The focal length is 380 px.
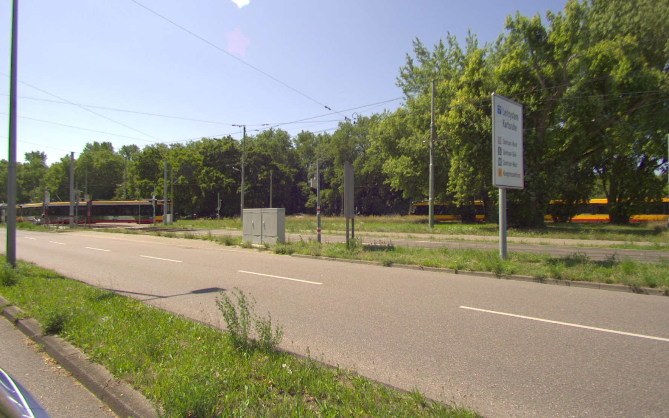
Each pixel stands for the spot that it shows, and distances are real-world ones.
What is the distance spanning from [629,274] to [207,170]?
229ft

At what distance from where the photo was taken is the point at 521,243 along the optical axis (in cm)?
1816

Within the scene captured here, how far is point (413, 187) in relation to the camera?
129ft

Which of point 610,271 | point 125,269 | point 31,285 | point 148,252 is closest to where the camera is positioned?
point 31,285

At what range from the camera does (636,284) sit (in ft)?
25.5

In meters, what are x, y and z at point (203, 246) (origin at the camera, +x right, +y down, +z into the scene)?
(-6.75, 1.85, 19.09)

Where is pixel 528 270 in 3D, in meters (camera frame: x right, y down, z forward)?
(4.61, 1.42, 9.21)

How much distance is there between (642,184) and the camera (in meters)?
33.2

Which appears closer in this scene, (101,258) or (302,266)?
(302,266)

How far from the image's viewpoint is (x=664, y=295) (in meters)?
7.31

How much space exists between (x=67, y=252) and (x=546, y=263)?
17.4m

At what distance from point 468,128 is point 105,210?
5447cm

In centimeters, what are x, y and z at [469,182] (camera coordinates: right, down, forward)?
(887, -173, 2527)

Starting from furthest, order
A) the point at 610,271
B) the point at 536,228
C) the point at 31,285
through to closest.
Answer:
the point at 536,228, the point at 610,271, the point at 31,285

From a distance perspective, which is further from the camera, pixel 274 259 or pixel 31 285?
pixel 274 259

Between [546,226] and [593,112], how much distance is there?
796cm

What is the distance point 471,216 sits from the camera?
42691 millimetres

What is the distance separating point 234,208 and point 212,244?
51841 mm

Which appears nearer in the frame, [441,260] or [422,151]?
[441,260]

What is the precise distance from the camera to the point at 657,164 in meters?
30.5

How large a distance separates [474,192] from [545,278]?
1996 centimetres

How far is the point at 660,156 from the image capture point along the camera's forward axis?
1113 inches

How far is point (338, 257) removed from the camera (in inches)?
496
